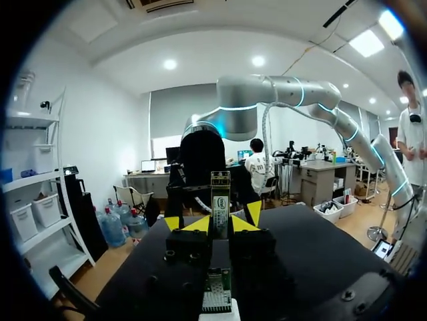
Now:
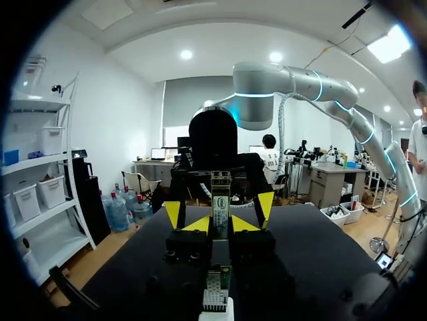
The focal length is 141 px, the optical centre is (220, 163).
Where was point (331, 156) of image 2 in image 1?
[320, 153]
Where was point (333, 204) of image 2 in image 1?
[326, 200]
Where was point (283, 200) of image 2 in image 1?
[276, 202]
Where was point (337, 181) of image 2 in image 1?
[328, 177]
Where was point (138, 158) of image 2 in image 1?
[128, 171]
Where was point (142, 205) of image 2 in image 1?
[137, 219]
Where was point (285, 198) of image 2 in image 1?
[278, 199]
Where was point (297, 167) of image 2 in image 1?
[287, 168]
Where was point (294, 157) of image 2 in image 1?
[283, 158]
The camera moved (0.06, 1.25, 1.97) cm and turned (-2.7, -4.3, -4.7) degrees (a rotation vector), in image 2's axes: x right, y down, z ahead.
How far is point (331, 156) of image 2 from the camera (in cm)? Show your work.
In image 1: (320, 153)
Lens distortion: too large to triangulate
Estimated depth ≈ 221.1 cm
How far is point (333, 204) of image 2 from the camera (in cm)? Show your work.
In image 1: (326, 200)
Lens distortion: too large to triangulate
Estimated depth ≈ 146.0 cm
